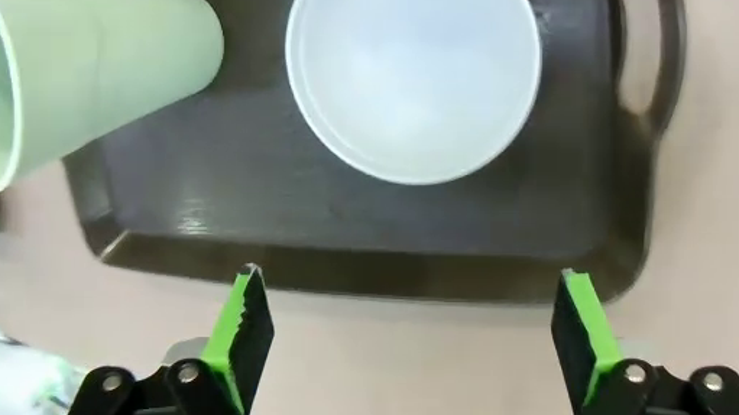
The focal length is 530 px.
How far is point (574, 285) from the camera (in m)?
0.14
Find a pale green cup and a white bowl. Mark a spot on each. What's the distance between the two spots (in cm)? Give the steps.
Pale green cup: at (42, 67), depth ≈ 16.5 cm
White bowl: at (415, 55), depth ≈ 26.6 cm
Difference in the image plane ≈ 14.4 cm
Depth difference = 26.6 - 16.5 = 10.1 cm
Distance = √(difference in the image plane² + depth difference²) = √(14.4² + 10.1²) = 17.6 cm
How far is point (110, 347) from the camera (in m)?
0.42
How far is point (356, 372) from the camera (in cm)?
35.0
